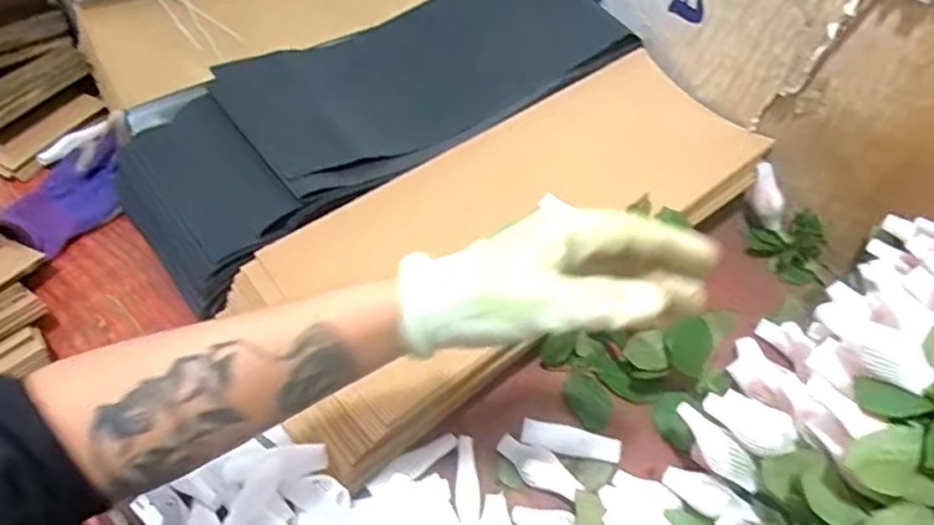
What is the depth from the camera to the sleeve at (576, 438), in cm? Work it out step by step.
Opposite edges: (521, 430), (621, 452)
Real span across the line of sight ≈ 9.4 cm
Span in pixels = √((621 − 521)² + (452 − 430)²) = 102 px
Focal length ≈ 630 px
Depth = focal length × real span ÷ span in pixels = 630 × 9.4 ÷ 102 = 58.1 cm
